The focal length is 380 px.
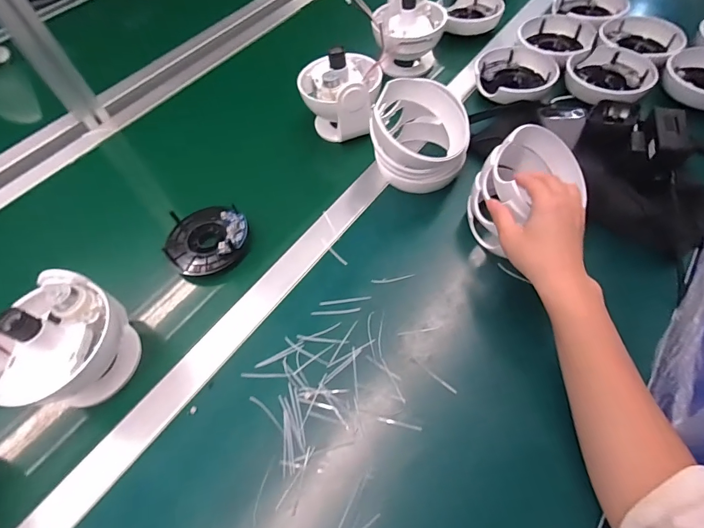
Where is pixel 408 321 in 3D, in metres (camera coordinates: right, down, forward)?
(0.061, 0.062, 0.409)

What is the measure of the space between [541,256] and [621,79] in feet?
1.44

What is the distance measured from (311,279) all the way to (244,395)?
143mm

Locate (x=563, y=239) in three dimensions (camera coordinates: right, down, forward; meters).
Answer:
(0.177, -0.020, 0.316)

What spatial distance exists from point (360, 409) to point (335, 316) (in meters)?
0.10

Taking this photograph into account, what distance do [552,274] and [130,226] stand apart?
0.84 m

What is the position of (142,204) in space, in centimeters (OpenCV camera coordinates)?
(-45.8, -12.9, 82.4)

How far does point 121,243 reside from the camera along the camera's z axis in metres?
0.83

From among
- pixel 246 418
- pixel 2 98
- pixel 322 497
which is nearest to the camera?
pixel 322 497

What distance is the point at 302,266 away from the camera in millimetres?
446

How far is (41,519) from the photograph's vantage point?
1.097ft

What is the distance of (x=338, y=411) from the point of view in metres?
0.36

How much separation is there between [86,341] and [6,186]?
1.494 feet

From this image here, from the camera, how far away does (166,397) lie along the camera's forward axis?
396 millimetres

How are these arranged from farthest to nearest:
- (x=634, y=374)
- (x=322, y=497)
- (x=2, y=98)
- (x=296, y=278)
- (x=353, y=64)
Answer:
(x=2, y=98) → (x=353, y=64) → (x=296, y=278) → (x=322, y=497) → (x=634, y=374)

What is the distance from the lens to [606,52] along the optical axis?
0.58m

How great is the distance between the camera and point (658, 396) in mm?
339

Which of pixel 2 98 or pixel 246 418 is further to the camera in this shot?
pixel 2 98

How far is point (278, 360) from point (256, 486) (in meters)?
0.11

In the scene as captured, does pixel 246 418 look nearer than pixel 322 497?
No

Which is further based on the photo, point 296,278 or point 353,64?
point 353,64

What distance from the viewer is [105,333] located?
347mm

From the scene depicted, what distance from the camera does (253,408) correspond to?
1.191 ft
